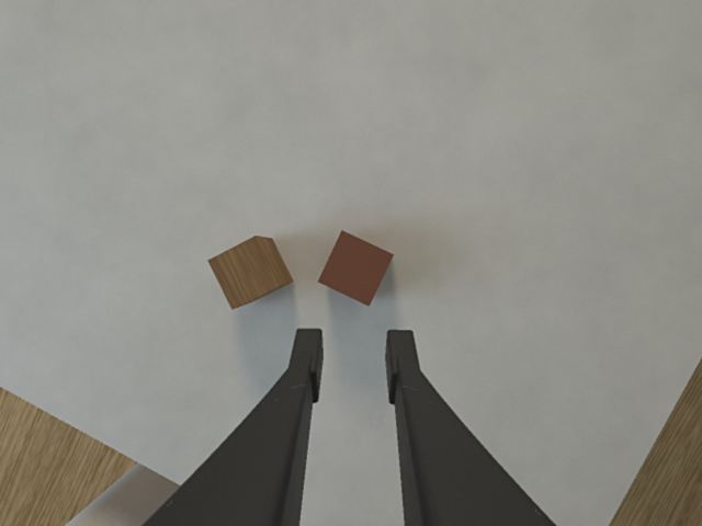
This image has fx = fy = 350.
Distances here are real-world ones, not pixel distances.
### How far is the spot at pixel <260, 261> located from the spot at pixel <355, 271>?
56 mm

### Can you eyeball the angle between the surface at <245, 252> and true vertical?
90 degrees

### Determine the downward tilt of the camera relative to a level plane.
86 degrees

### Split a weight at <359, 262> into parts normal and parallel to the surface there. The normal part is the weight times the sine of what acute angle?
90 degrees

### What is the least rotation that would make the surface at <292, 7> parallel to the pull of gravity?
90 degrees

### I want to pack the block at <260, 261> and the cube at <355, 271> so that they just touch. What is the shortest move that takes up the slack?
22 mm

